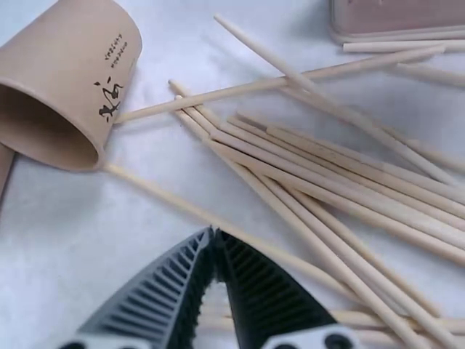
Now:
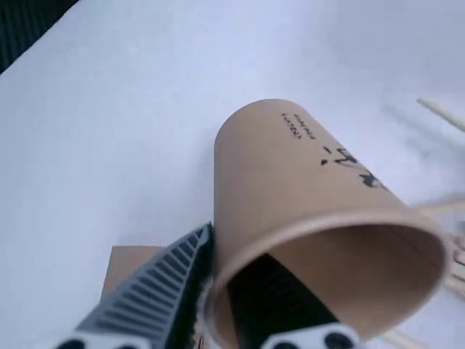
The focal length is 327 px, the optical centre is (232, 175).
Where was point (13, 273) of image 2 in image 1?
out of view
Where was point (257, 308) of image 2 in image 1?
on the gripper
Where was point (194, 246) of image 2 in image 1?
on the gripper
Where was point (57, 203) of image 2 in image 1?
out of view
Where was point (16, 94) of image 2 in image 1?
out of view
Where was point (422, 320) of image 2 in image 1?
[195, 190]
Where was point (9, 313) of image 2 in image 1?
out of view
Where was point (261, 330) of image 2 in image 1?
on the gripper
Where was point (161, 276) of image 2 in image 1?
on the gripper
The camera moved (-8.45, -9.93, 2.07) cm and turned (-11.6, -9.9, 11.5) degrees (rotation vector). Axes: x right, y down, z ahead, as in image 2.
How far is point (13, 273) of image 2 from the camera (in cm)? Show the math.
In image 1: out of view, so can't triangulate
Depth by eye ≈ 30.5 cm
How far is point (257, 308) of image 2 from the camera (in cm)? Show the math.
In image 1: it moves with the camera, so can't triangulate
Depth by eye ≈ 9.0 cm
